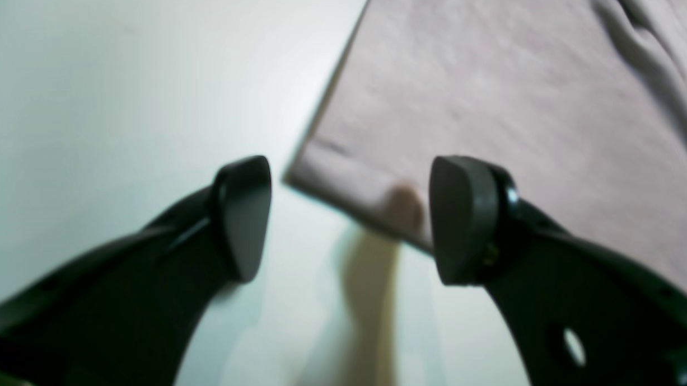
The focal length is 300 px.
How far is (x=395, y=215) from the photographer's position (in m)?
0.141

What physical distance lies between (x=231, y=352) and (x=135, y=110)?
0.334 ft

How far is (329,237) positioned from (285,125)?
53mm

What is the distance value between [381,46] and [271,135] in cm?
7.3

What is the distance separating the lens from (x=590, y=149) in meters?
0.182

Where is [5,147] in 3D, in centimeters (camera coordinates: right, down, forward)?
(-12.0, -1.6, 10.9)

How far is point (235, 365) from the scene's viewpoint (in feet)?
0.391

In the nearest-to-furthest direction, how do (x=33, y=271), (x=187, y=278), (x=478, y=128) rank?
(x=187, y=278)
(x=33, y=271)
(x=478, y=128)

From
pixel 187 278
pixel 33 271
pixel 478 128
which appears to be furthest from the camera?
pixel 478 128

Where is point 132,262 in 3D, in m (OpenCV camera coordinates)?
(-0.039, 0.013, 0.058)

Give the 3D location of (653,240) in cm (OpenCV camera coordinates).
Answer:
(19.7, 3.0, 18.3)

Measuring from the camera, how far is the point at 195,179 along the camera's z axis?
0.125m

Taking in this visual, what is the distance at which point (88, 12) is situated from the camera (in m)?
0.119

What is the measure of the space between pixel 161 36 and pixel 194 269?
0.104m

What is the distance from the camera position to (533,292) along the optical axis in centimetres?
6.8

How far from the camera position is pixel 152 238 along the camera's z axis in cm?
6.3

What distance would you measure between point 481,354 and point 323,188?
111mm

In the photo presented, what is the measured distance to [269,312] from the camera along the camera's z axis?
0.124 meters

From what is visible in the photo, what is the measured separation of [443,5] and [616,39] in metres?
0.141

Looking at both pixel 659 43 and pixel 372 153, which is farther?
pixel 659 43

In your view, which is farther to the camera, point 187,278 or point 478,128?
point 478,128

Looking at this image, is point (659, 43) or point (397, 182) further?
point (659, 43)

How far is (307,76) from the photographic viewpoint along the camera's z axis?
0.463ft
